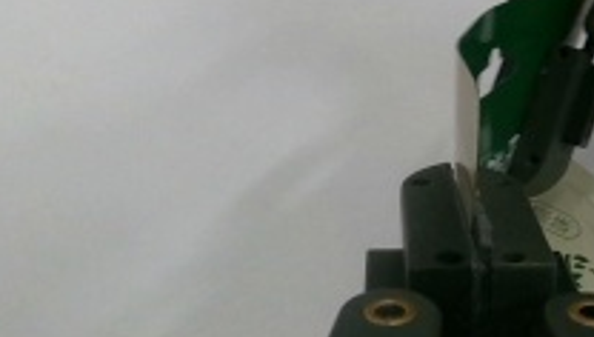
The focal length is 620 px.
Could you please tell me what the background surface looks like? It is a plain white or light grey surface with faint, soft creases or shadows.
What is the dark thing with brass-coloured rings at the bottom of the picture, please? It appears to be the robot's gripper, with two dark jaws side by side.
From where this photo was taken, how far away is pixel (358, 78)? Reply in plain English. 26.5 centimetres.
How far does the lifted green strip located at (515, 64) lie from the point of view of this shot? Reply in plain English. I'd estimate 14.9 centimetres.
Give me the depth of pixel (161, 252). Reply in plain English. 19.3 centimetres.
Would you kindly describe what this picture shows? A dark gripper is seen close up at the lower right, with a thin green and white piece standing up at its jaws, against a plain pale surface.
